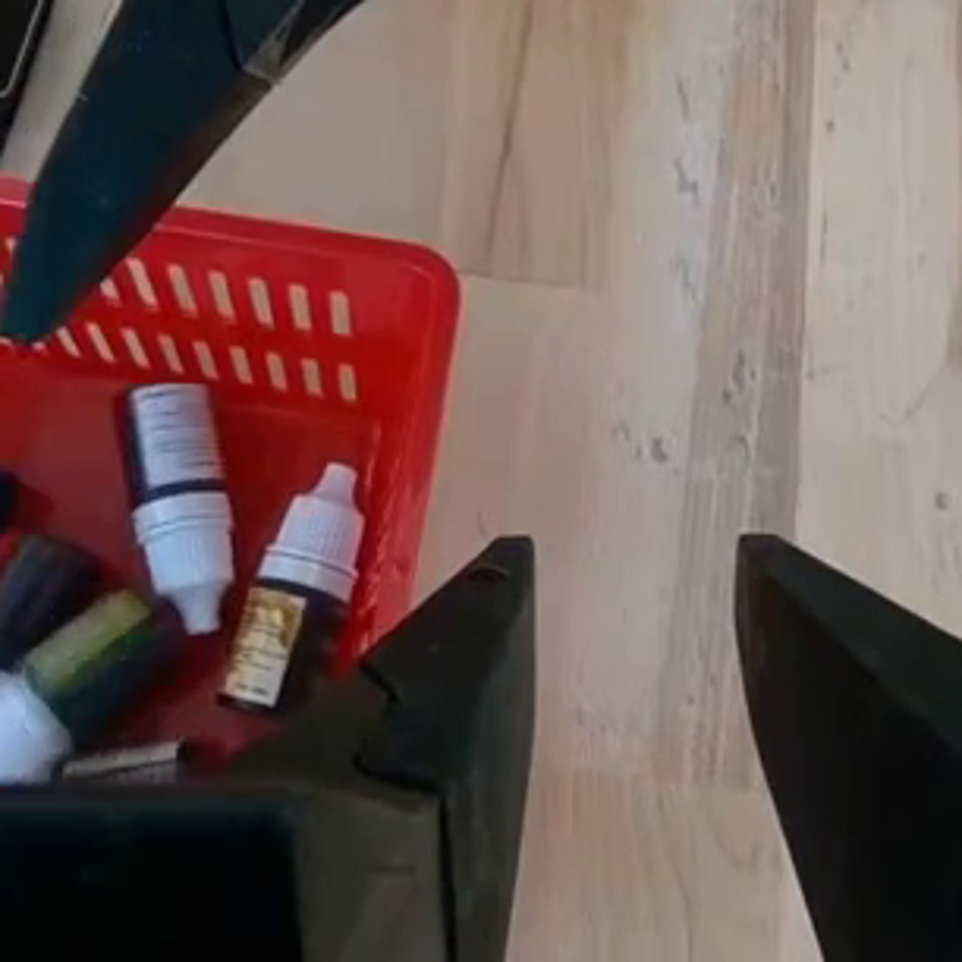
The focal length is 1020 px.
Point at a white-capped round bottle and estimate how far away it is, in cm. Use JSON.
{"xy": [183, 520], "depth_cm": 18.4}
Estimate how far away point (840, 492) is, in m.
0.22
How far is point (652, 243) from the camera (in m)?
0.23
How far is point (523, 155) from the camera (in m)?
0.24
